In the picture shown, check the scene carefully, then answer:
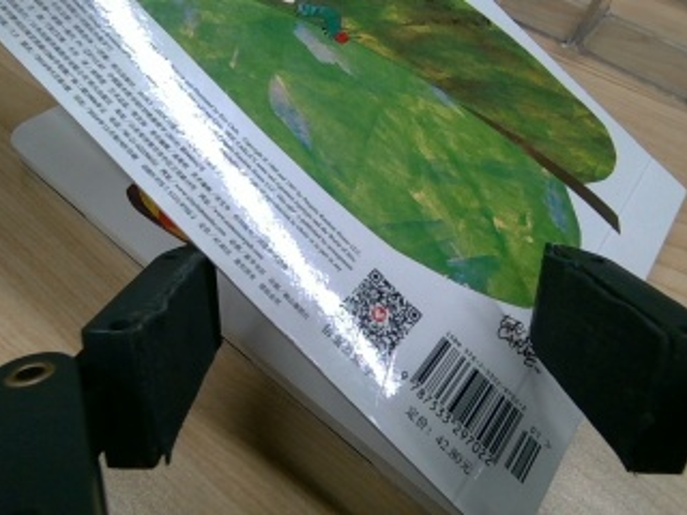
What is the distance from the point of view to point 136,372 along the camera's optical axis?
6.1 centimetres

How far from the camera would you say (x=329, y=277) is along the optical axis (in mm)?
99

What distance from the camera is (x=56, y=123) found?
0.538 ft

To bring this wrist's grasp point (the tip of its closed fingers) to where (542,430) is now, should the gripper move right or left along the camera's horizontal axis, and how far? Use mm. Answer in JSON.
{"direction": "right", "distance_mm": 37}

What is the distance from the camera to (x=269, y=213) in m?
0.100

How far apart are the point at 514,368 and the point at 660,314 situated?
3.7 cm

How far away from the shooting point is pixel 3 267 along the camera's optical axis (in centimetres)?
12.9

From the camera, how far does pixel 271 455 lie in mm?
108

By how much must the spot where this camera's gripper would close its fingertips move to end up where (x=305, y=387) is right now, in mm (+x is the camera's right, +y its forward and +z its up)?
(-17, 5, -26)

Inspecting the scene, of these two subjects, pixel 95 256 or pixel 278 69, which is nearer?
pixel 278 69

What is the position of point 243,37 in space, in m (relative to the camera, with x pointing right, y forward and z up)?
(-0.024, 0.114, 0.054)

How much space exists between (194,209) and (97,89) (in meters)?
0.034

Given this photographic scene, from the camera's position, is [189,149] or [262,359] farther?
[262,359]

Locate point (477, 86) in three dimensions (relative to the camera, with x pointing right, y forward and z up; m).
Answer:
(0.039, 0.136, 0.050)

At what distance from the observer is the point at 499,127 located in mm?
133

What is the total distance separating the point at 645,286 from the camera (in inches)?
2.93

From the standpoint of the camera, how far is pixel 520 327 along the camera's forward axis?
10.6 centimetres

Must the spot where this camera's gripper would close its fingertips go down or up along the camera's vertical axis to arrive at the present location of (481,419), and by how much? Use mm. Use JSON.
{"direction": "down", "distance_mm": 28}

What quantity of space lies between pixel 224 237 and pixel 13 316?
0.244 ft

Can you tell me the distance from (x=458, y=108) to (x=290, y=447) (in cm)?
9.9

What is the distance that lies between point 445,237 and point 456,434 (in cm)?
4.4

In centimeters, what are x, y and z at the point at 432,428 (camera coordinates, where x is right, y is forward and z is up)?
(1.8, 9.6, -3.5)

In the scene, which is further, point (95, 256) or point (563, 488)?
point (95, 256)

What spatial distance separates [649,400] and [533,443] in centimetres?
4.3

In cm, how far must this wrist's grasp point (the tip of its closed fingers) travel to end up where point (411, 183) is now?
2.7
